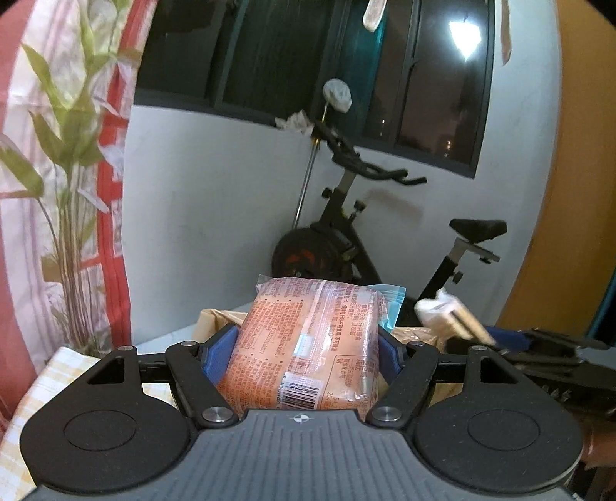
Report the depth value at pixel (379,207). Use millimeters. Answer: 1437 mm
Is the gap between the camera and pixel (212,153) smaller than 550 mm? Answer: No
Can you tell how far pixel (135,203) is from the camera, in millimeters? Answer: 885 mm
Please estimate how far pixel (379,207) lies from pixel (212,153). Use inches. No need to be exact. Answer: 34 in
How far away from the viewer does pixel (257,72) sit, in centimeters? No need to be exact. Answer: 123 cm
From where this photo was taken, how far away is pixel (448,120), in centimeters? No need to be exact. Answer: 122 cm
